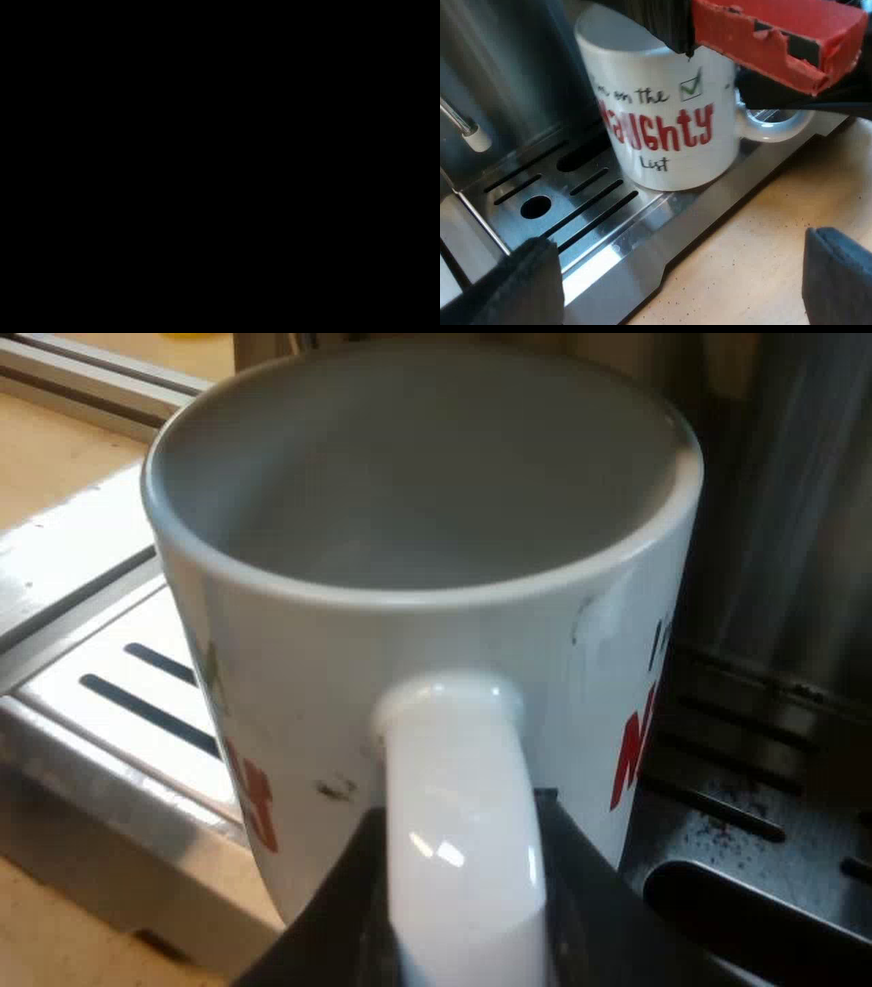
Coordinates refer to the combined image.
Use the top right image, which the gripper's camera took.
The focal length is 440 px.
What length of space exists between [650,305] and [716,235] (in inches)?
2.59

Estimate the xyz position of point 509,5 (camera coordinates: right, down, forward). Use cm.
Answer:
(-8.6, -9.2, 26.7)

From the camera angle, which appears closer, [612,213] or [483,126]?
[612,213]

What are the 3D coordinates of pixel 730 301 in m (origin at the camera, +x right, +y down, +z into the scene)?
(0.045, 0.084, 0.268)

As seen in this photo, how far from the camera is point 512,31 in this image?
276mm

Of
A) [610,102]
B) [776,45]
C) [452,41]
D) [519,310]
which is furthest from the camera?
[452,41]

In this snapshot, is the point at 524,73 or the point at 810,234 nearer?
the point at 810,234

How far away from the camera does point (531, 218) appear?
27.3 cm

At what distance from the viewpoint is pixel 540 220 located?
26.7 cm

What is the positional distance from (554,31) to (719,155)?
0.136 metres

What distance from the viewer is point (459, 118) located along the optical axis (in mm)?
274

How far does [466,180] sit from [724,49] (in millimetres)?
227

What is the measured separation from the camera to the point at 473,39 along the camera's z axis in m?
0.264

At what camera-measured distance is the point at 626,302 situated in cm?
25.5

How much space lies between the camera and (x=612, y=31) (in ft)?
0.695

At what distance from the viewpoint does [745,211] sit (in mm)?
315
